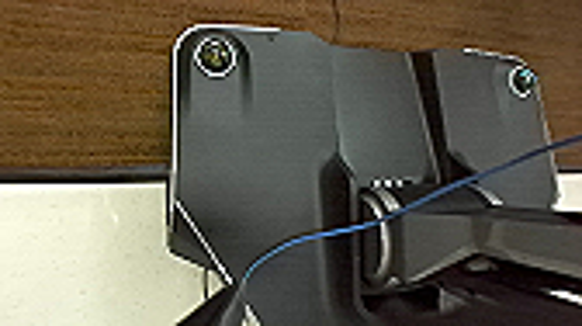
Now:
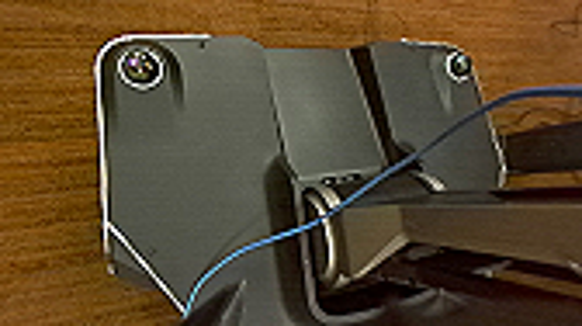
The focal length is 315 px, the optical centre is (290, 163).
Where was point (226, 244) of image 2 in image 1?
[280, 233]
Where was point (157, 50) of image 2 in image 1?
[231, 40]
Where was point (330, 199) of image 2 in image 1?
[389, 203]
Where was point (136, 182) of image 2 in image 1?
[203, 164]
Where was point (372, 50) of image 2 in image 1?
[434, 57]
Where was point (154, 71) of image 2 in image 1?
[227, 59]
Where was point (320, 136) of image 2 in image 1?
[374, 138]
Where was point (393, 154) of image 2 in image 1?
[447, 164]
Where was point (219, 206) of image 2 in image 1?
[276, 196]
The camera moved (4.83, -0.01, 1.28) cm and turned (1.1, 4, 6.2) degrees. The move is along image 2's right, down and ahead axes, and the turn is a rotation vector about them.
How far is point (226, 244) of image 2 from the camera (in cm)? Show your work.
Same point in image 1: (280, 233)
Lens distortion: small
Corrected for the turn = (280, 233) rotated by (-1.1, -4, -6.2) degrees = (266, 242)
Shift in x = 266 - 226 = 40 px
Pixels from centre = 266 - 290 = -24 px
Depth = (focal length * move right - pixels from centre * move ahead) / shift = (315 * 4.83 - (-24) * 1.28) / 40 = (1521.45 - (-30.72)) / 40 = 1552.17 / 40 = 38.8 cm
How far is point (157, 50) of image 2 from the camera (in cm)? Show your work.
Same point in image 1: (231, 40)
Lens distortion: small
Corrected for the turn = (231, 40) rotated by (-1.1, -4, -6.2) degrees = (196, 53)
Shift in x = 196 - 157 = 39 px
Pixels from centre = 196 - 290 = -94 px
Depth = (focal length * move right - pixels from centre * move ahead) / shift = (315 * 4.83 - (-94) * 1.28) / 39 = (1521.45 - (-120.32)) / 39 = 1641.77 / 39 = 42.1 cm
